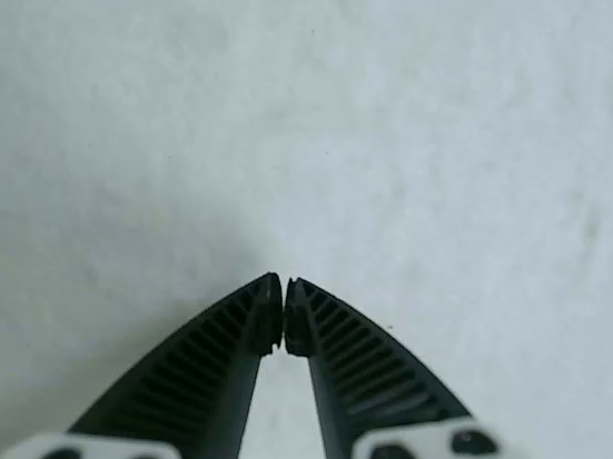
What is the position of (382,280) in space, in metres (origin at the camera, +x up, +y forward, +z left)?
(-0.017, 0.163, -0.025)

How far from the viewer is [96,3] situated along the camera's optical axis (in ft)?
0.453

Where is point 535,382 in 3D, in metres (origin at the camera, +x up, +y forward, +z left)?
(-0.055, 0.181, -0.082)

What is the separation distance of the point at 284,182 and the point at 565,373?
0.412 feet

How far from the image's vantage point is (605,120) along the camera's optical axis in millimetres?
178

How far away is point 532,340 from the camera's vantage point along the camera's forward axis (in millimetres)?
179

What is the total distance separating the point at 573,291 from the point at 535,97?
7.1 centimetres

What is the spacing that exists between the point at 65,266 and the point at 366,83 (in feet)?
0.339

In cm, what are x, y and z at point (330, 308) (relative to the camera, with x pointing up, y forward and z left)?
(-1.8, 11.6, -0.6)

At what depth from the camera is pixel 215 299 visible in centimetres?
15.0

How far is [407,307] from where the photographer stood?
0.166 m

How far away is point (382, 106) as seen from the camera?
158 millimetres

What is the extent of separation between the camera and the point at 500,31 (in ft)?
0.546

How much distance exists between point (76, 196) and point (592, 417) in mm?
195

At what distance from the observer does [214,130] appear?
14.7cm

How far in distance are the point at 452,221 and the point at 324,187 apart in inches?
1.81

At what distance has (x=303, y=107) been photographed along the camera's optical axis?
153 mm

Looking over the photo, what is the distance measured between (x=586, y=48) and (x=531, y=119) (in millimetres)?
34
